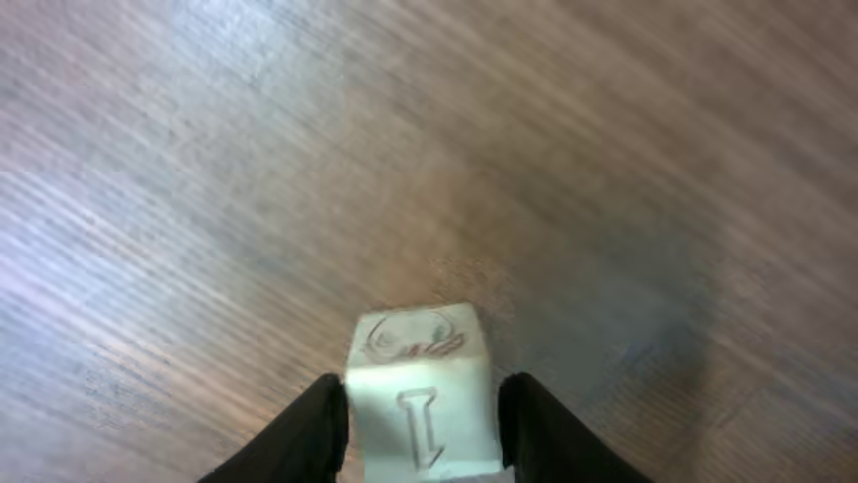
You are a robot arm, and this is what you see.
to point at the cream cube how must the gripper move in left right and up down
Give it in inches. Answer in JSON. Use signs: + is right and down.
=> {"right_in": -0.1, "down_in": -0.5}
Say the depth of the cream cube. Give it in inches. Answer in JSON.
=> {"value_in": 3.4}
